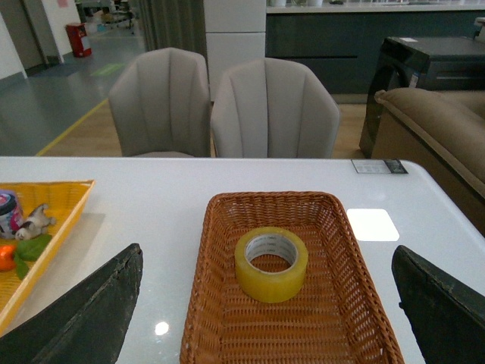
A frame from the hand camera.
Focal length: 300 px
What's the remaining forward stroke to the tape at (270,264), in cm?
Around 29.6 cm forward.
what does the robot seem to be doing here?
It looks like it's picking up or putting down a roll of tape in the brown tray.
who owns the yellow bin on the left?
Can't tell who owns it from the photo.
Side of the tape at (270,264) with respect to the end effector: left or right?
Right, as far as I can tell.
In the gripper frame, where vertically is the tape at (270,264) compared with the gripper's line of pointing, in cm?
About 29.8 cm down.
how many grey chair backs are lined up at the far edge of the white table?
Two
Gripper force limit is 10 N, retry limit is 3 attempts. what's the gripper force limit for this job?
10 N
